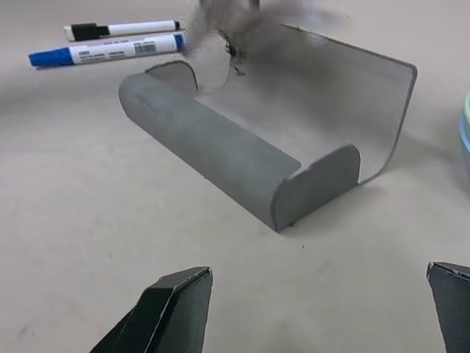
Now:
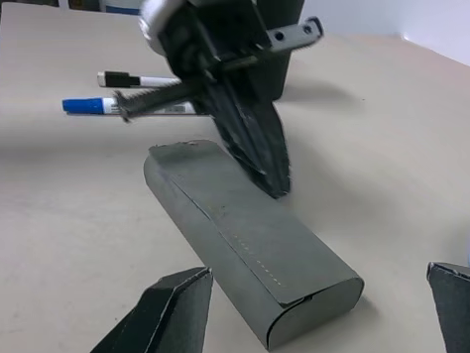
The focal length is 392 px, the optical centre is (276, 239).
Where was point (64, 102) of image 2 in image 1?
[31, 57]
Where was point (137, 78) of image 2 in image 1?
[105, 28]
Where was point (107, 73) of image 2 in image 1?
[74, 27]
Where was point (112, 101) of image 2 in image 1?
[80, 49]
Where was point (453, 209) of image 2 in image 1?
[448, 100]
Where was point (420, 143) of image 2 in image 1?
[409, 45]
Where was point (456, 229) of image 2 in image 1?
[452, 117]
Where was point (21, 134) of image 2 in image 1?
out of view
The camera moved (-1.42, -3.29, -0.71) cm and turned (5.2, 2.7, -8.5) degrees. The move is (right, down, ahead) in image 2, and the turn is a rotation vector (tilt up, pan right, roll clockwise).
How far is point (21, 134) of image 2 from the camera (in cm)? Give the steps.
Same point in image 1: out of view, so can't triangulate
Estimated depth ≈ 27.9 cm
